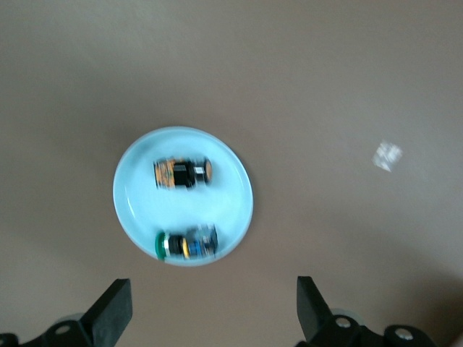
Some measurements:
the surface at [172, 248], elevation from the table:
0.032m
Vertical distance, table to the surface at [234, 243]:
0.017m
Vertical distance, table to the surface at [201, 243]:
0.035m
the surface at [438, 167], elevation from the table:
0.000m
